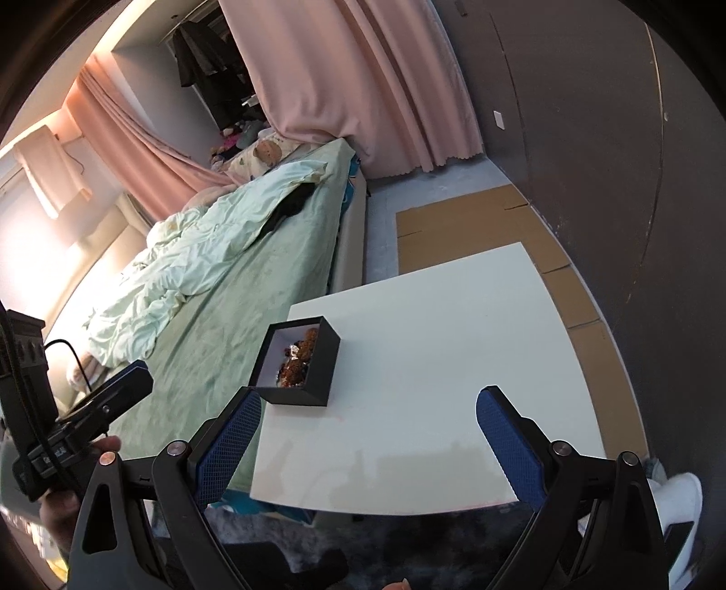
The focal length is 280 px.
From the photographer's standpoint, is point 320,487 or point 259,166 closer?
point 320,487

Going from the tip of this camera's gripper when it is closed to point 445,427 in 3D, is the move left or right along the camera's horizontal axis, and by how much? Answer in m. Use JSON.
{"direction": "right", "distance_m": 0.086}

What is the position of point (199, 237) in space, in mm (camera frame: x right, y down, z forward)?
(-807, -364, 1142)

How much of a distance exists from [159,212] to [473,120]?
2.447 metres

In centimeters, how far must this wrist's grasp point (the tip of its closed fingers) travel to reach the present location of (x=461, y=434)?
19.9

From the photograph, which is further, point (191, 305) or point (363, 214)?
point (363, 214)

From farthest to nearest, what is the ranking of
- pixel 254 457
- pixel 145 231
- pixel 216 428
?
1. pixel 145 231
2. pixel 254 457
3. pixel 216 428

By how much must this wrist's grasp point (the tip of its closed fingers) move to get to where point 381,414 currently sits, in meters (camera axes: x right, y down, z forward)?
(0.017, 0.089, 0.199)

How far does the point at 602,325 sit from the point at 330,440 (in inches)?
32.78

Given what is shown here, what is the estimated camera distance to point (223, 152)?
6.305ft

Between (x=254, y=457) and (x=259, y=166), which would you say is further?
(x=259, y=166)

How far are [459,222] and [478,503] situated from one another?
120.8cm

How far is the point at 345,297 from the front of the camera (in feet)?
1.614

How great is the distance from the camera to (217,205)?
3.938 feet

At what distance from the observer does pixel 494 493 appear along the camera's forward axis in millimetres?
213

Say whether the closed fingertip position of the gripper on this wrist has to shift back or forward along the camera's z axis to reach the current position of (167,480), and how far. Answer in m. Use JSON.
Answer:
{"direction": "back", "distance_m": 0.078}

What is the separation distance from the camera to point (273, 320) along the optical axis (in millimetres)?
543

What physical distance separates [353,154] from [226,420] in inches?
65.51

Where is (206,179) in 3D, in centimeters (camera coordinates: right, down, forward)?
(-116.7, -96.3, 162.3)

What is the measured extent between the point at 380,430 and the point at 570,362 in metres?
0.240

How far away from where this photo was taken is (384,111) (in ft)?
4.289

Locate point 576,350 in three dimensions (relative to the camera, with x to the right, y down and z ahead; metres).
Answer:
(0.603, 0.108, 0.638)

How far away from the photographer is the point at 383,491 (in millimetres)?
262

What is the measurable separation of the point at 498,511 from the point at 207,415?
67.2cm

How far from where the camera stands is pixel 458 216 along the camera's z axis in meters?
1.242

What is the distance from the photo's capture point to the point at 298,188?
879 mm

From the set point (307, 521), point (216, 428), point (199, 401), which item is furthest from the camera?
point (199, 401)
